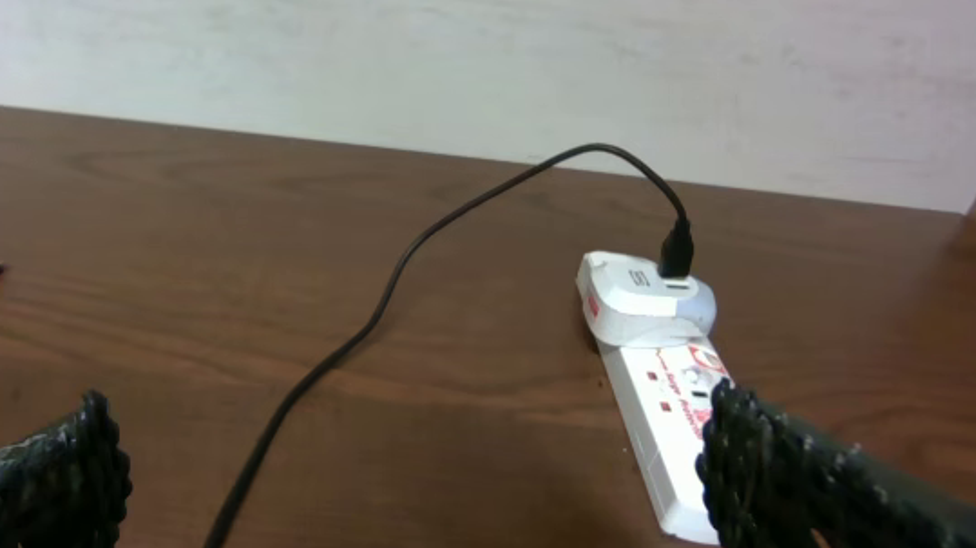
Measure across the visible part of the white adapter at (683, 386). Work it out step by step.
Actual size ~ 6.4 cm
Edges: (620, 410), (724, 372)
Apparent size = sqrt((724 - 620)**2 + (410 - 372)**2) = 111 px
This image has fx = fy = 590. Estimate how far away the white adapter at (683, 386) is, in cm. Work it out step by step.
Distance from the camera = focal length * actual size / apparent size = 590 * 6.4 / 111 = 34.0 cm
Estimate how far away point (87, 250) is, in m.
0.42
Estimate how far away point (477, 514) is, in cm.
26.6
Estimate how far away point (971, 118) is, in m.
0.57
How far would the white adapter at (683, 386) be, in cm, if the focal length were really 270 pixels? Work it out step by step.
Distance from the camera = focal length * actual size / apparent size = 270 * 6.4 / 111 = 15.6 cm
